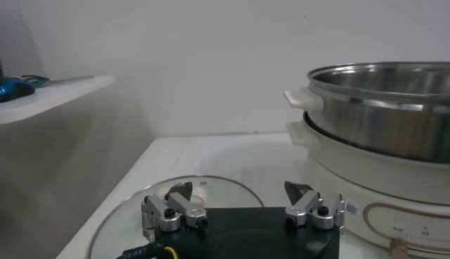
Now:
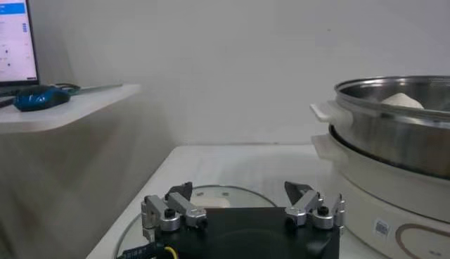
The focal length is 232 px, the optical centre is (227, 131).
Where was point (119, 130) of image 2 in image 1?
[95, 123]
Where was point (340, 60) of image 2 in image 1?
[316, 49]
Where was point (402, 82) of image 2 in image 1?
[371, 68]
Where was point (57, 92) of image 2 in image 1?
[20, 84]
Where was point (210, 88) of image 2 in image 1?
[188, 78]
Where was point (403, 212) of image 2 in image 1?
[371, 192]
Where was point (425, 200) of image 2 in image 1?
[390, 179]
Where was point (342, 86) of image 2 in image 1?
[314, 73]
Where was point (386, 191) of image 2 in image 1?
[355, 173]
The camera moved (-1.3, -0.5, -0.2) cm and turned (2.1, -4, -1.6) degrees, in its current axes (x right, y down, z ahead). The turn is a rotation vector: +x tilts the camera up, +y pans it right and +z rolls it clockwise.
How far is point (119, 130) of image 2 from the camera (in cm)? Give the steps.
Same point in image 1: (95, 123)
Lens distortion: small
Without the rotation = (95, 123) rotated by (-2.1, 4, 1.6) degrees = (116, 128)
Disparity in x = 116 − 119 = -3 px, too small to triangulate
Depth by eye ≈ 76.5 cm
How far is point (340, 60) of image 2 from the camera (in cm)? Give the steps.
Same point in image 1: (316, 49)
Lens distortion: small
Without the rotation = (316, 49) rotated by (-2.1, 4, 1.6) degrees = (336, 59)
Disparity in x = 336 − 340 = -4 px, too small to triangulate
Depth by eye ≈ 61.8 cm
